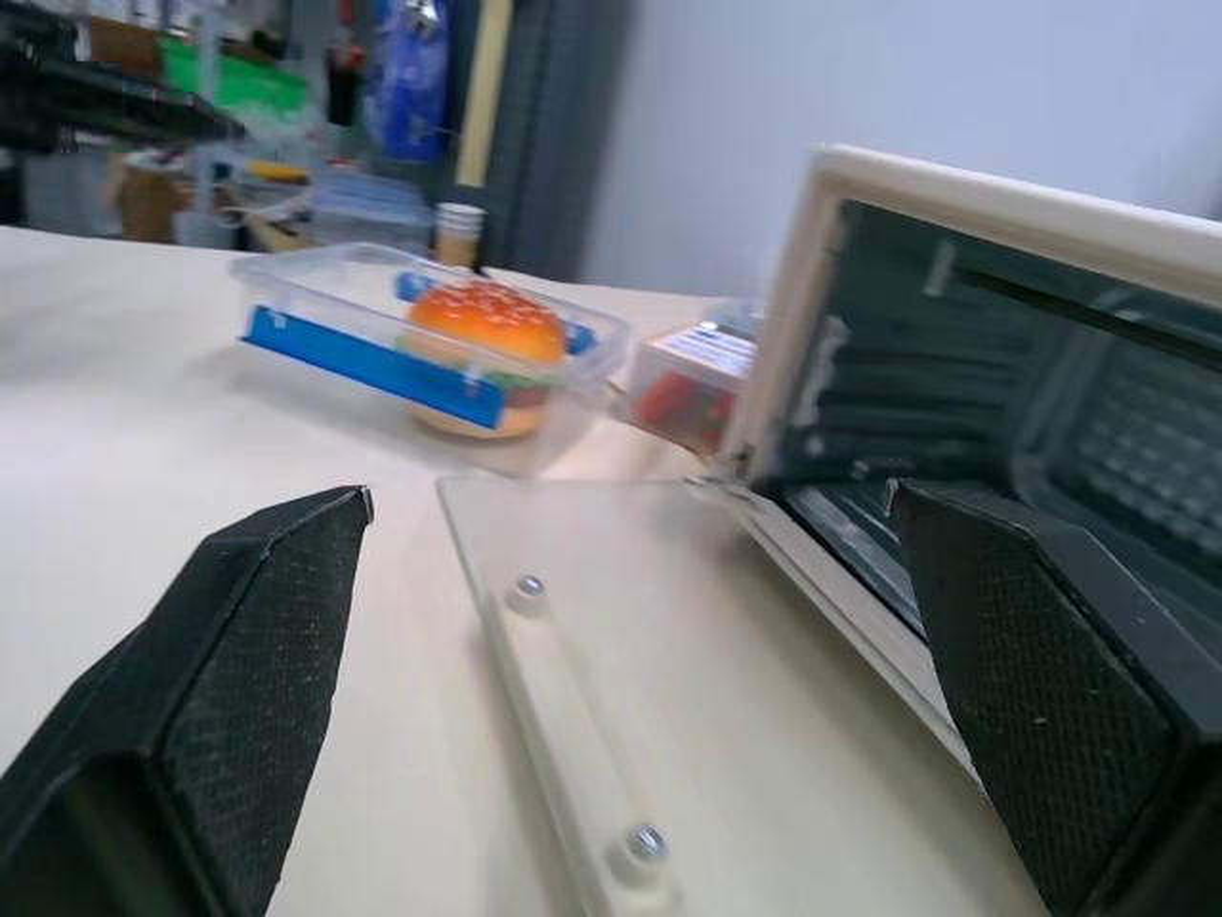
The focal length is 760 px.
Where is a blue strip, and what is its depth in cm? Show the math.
Pixel: (401, 373)
Opposite edges: (250, 320), (500, 409)
Size in pixels = sqrt((500 - 250)^2 + (409 - 320)^2) = 265 px
Physical size: about 13.9 cm
Distance from the camera = focal length * physical size / size in pixels = 760 * 13.9 / 265 = 39.9 cm
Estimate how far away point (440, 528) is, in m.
0.347
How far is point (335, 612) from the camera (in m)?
0.089
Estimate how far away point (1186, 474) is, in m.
0.354
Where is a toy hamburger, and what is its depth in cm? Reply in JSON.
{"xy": [482, 314], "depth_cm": 40.6}
